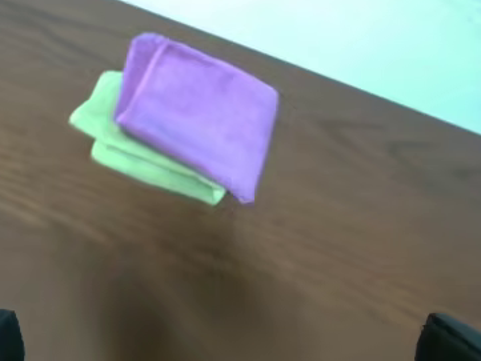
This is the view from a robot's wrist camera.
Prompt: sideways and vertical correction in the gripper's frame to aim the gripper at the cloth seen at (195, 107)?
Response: 0.7 in left, 1.7 in down

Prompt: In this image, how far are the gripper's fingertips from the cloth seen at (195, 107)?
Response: About 12.7 in

